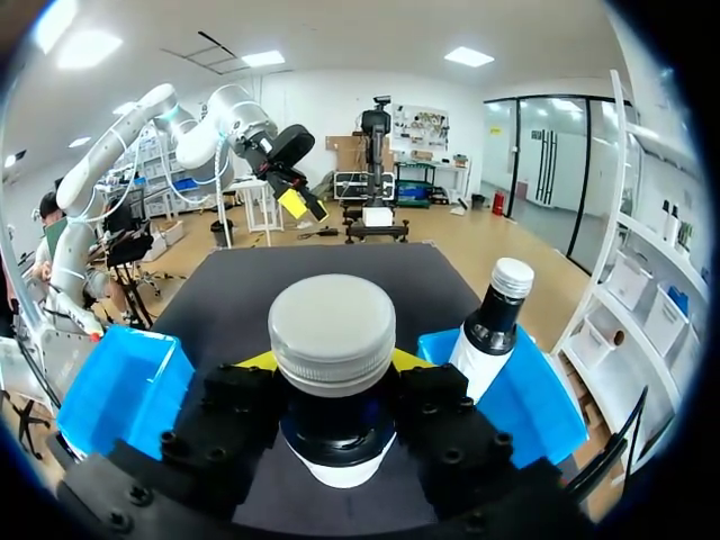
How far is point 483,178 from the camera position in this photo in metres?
4.08

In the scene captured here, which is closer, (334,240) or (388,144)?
(334,240)

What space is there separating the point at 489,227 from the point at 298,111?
11.779ft

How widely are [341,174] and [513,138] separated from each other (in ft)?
10.23

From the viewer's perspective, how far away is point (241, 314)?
0.41 meters

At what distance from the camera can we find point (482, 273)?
6.483ft

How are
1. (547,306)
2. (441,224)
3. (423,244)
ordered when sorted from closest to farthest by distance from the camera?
1. (423,244)
2. (547,306)
3. (441,224)

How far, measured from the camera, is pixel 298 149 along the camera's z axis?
367mm

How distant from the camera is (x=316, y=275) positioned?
1.797 ft

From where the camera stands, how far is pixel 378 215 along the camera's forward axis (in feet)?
8.15

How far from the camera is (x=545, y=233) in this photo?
2.67m

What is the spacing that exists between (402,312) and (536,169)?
393.4 cm

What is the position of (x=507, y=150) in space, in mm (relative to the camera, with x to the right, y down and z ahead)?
(2877, -2022, 3174)

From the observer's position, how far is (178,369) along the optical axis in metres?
0.24

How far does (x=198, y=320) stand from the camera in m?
0.39

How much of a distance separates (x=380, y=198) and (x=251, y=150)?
2.33m

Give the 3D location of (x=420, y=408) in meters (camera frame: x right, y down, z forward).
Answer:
(0.024, 0.048, 0.065)

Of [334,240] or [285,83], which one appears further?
[285,83]

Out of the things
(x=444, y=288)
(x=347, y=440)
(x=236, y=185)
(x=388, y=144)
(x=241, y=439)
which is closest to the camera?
(x=241, y=439)

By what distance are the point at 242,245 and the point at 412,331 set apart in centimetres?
247.9

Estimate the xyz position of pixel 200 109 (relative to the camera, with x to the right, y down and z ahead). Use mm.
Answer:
(-2701, -2849, 3099)

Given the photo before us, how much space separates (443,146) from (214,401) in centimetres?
476.7

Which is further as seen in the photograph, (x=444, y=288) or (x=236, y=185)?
(x=236, y=185)
